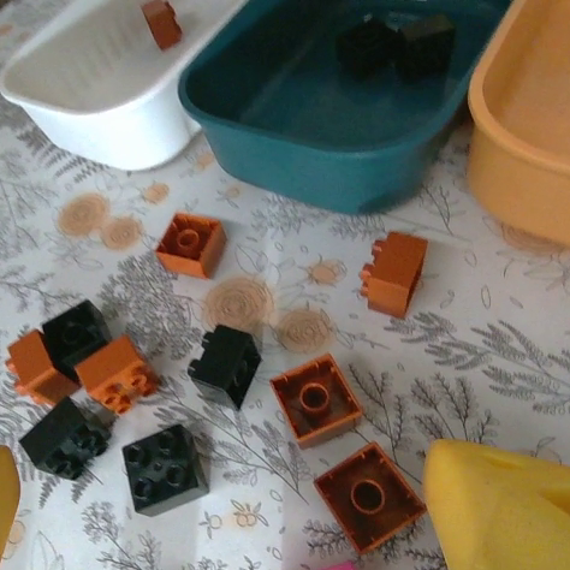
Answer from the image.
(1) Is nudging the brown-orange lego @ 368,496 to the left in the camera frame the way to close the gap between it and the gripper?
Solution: yes
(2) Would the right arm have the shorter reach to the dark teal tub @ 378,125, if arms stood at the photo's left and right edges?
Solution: yes
